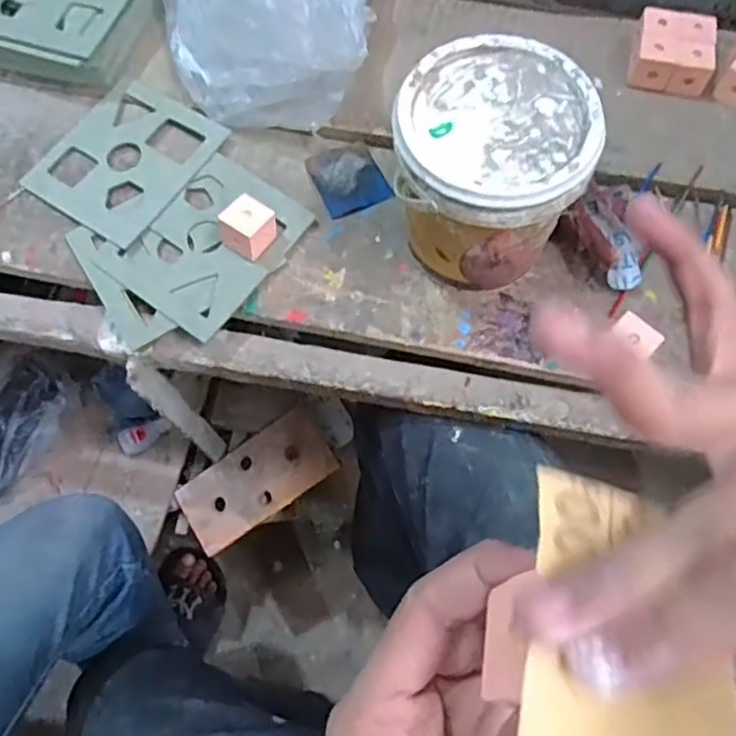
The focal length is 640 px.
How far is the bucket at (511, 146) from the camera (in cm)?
44.4
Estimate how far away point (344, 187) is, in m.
0.523
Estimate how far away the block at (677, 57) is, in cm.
55.1
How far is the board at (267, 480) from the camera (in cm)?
75.3
